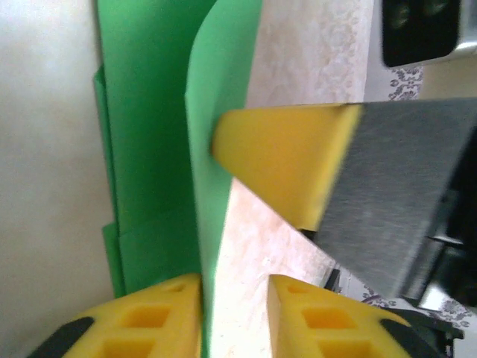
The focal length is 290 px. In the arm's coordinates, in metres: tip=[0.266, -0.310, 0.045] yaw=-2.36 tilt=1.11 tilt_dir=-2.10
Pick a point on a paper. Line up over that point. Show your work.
Paper: at (149, 111)
Spot straight below the gripper: (167, 267)
Error right in the picture ≈ -0.005 m
Error up in the picture ≈ 0.056 m
Picture right, in the arm's axes = (cos(yaw), sin(yaw)) = (cos(-2.36), sin(-2.36)) = (-0.710, -0.704)
Picture up, in the arm's axes = (-sin(yaw), cos(yaw)) = (0.704, -0.710)
Move = error right * picture right + error up * picture up = -0.005 * (-0.710, -0.704) + 0.056 * (0.704, -0.710) = (0.043, -0.036) m
Target = tip + move = (0.266, -0.310) + (0.043, -0.036) = (0.309, -0.346) m
Distance to move = sqrt(0.043^2 + (-0.036)^2) = 0.056 m
Lined up before the move (within 0.02 m)? 0.056 >= 0.02, so no
